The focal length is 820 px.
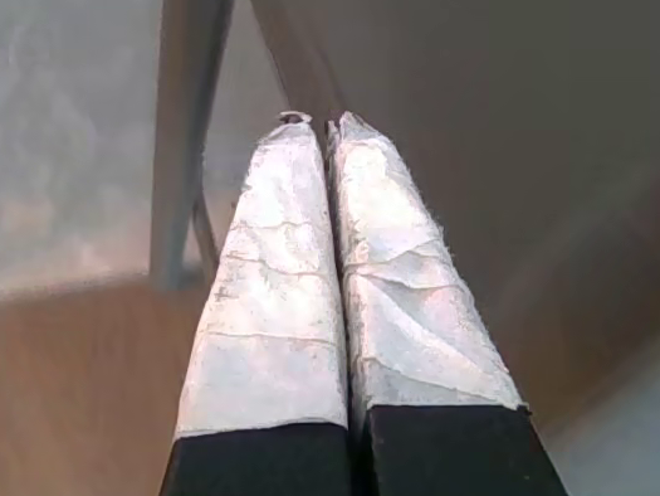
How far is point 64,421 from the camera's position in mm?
767

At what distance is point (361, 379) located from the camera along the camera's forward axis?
0.09m

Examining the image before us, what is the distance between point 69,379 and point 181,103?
0.34 meters

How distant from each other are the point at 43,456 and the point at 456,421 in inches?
29.23

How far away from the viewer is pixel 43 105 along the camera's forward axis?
95.1cm

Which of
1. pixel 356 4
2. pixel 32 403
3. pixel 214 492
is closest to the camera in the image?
pixel 214 492

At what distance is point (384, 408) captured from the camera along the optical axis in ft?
0.27

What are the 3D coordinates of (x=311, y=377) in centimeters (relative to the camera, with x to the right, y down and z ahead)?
(-0.2, 1.3, 8.5)

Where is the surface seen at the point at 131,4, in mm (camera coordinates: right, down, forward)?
(-271, -332, 1072)

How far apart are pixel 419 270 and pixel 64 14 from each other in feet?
3.45

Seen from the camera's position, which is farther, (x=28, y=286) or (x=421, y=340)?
(x=28, y=286)

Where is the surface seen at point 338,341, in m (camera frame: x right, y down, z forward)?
(0.001, 0.010, 0.092)

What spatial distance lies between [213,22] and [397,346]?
467 mm

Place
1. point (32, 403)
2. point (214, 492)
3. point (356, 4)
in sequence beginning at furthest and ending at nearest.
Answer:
point (32, 403) → point (356, 4) → point (214, 492)

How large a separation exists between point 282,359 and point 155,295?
2.598ft

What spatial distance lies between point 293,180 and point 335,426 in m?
0.04

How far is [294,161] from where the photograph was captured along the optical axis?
0.12 meters

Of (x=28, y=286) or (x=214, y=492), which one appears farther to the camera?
(x=28, y=286)

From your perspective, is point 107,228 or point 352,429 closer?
point 352,429

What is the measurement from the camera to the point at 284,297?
0.312 ft

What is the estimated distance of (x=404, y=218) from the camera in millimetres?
107

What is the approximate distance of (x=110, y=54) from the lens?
3.340 feet

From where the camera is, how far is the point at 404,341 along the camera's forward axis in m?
0.09
